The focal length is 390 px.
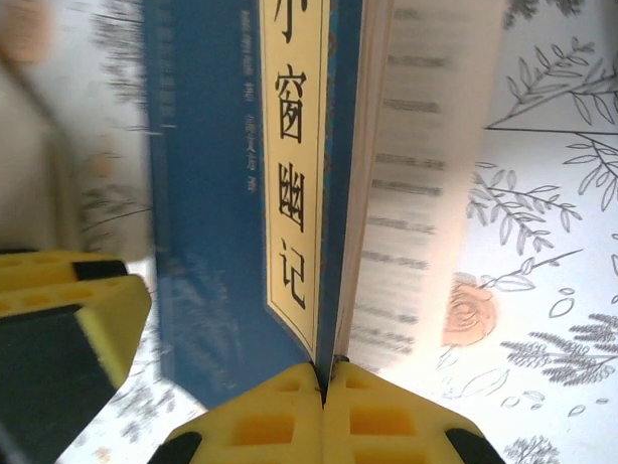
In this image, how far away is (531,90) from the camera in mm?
117

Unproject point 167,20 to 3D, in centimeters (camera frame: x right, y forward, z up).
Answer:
(-5.4, 15.0, 8.0)

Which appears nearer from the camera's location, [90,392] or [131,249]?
[90,392]

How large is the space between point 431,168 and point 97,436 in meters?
0.25

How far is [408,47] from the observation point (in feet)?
0.41

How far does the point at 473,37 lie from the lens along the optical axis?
118mm

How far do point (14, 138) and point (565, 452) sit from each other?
254mm

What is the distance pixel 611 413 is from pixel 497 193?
8.7 cm

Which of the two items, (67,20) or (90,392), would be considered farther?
(67,20)

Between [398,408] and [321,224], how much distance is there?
0.04 meters

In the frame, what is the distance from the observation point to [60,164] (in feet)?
0.60

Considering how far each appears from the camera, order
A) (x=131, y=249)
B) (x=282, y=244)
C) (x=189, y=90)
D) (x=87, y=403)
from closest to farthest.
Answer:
(x=282, y=244) < (x=87, y=403) < (x=189, y=90) < (x=131, y=249)

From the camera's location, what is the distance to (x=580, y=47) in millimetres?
110

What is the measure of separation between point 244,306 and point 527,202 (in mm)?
111

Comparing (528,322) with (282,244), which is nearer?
(282,244)

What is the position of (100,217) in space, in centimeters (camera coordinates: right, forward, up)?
(-10.1, 19.1, 0.7)

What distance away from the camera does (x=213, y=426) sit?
65mm

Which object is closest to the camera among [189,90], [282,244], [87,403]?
[282,244]

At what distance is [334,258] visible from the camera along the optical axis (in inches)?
3.49

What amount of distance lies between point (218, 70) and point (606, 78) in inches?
4.86

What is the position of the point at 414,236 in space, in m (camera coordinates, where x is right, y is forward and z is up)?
(0.038, 0.141, -0.001)

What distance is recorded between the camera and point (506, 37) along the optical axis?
115 mm

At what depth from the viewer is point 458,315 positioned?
143mm
